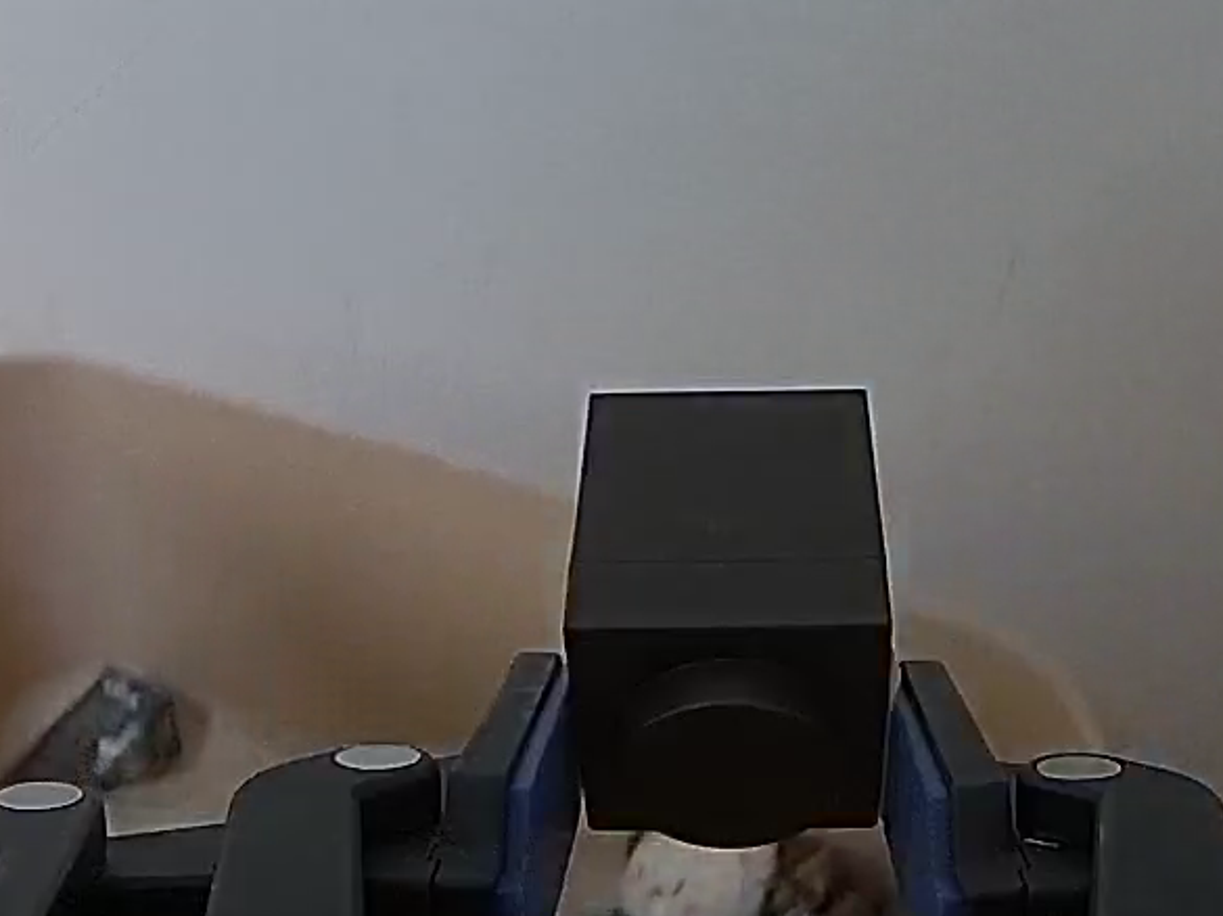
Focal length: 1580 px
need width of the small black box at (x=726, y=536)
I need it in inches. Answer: 1.0 inches
